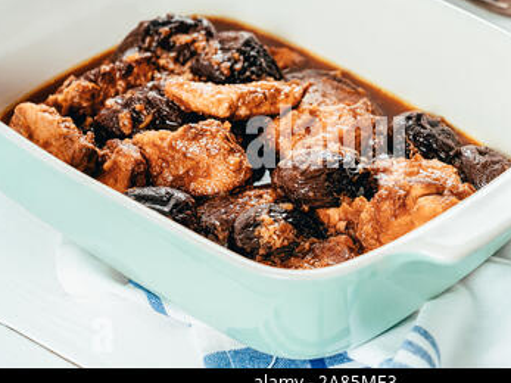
Distance of the cooked meat chunk at (398,201) from the lens?
=> The camera is 40.7cm from the cooked meat chunk at (398,201).
Distance of the prune at (323,177) from the lens?
=> The camera is 40.7cm from the prune at (323,177).
Distance of the surface at (501,198) from the lens?
=> The camera is 36.8cm from the surface at (501,198).
Distance of the dish handle at (495,206) from the lens?
=> The camera is 36.6cm from the dish handle at (495,206).
Distance of the surface at (96,274) from the lens?
=> The camera is 41.1cm from the surface at (96,274).
Distance of the surface at (388,230) from the lens?
=> The camera is 40.5cm from the surface at (388,230).
